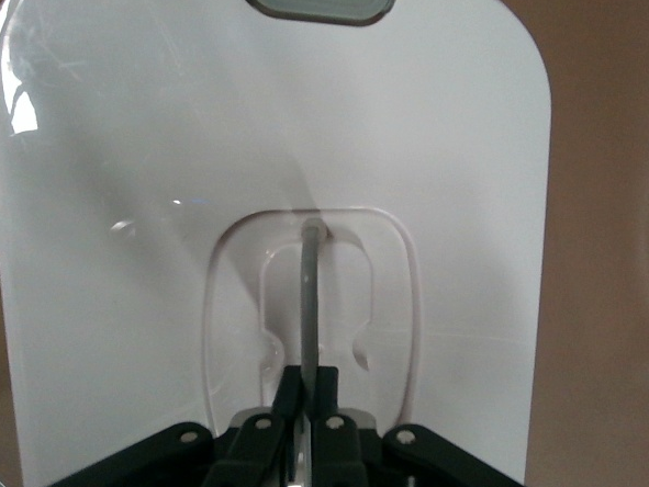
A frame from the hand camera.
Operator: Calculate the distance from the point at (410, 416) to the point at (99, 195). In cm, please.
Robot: Around 16.1cm
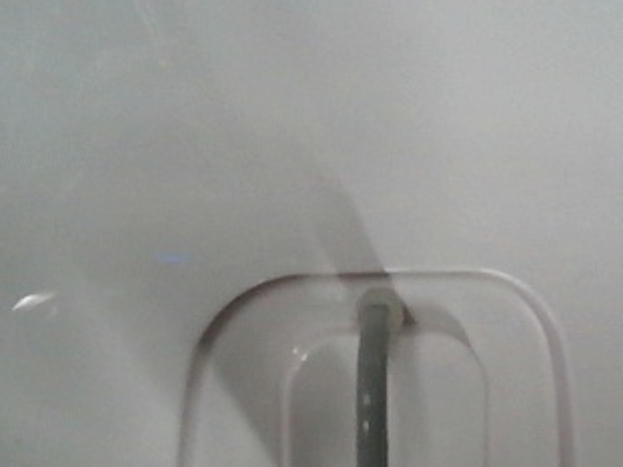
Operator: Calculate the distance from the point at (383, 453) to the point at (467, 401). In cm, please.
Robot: Around 3.6cm
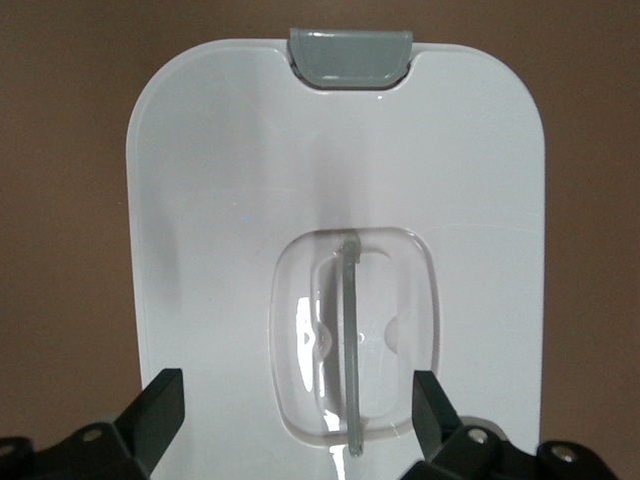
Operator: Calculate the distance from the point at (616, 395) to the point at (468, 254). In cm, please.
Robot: Around 34.4cm
